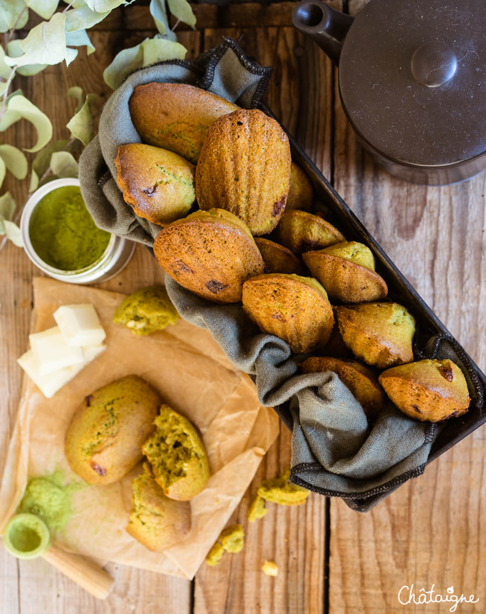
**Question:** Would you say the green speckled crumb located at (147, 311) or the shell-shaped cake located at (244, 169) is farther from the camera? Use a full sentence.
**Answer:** Depth comparison of the green speckled crumb located at (147, 311) and the shell-shaped cake located at (244, 169): the farther is the green speckled crumb.

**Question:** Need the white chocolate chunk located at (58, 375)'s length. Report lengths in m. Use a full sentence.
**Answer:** The longest side of the white chocolate chunk located at (58, 375) is approximately 0.056 meters.

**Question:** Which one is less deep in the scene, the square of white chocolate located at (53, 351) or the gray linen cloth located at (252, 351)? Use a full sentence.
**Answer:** Between the square of white chocolate located at (53, 351) and the gray linen cloth located at (252, 351), the one more in the foreground is the gray linen cloth.

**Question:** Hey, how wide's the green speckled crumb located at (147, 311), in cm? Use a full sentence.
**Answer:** A gripper closing on the green speckled crumb located at (147, 311) needs an opening of about 3.0 centimeters.

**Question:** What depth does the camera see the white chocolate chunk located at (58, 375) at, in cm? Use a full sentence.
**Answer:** Along the camera's viewing axis, the white chocolate chunk located at (58, 375) is 58.9 centimeters out.

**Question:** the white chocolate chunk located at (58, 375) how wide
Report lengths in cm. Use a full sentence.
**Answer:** A grasp on the white chocolate chunk located at (58, 375) requires a jaw opening of about 3.3 centimeters.

